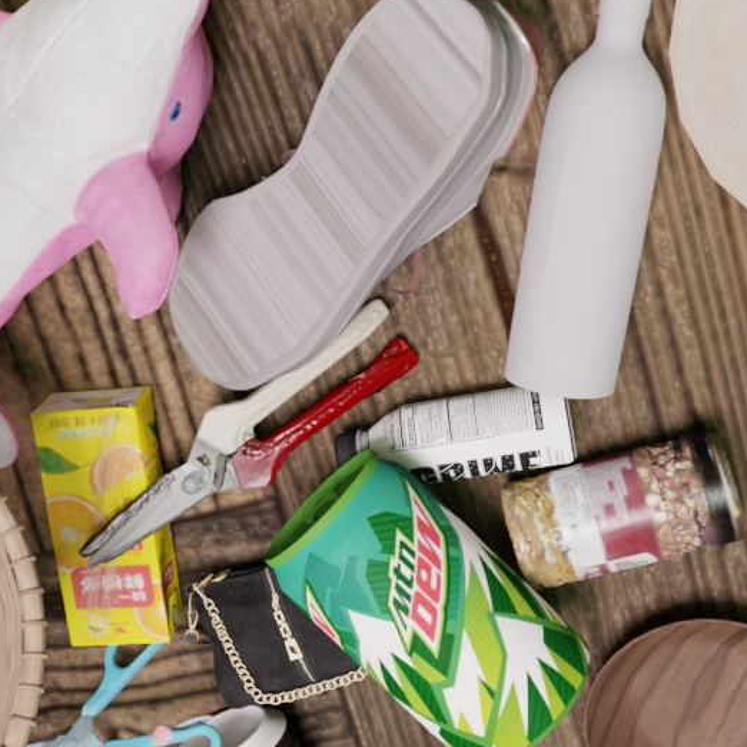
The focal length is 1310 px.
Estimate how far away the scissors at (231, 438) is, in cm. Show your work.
Edge pixels: (85, 563), (386, 306)
Actual size across the view ≈ 19.9 cm
Size in the image = √((386 - 85)² + (563 - 306)²) = 396 px
Depth = focal length · actual size / size in the image = 1310 · 19.9 / 396 = 65.8 cm
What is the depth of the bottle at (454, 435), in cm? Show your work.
Edge pixels: (334, 451), (571, 421)
Actual size across the view ≈ 11.8 cm
Size in the image = √((571 - 334)² + (451 - 421)²) = 239 px
Depth = focal length · actual size / size in the image = 1310 · 11.8 / 239 = 64.7 cm
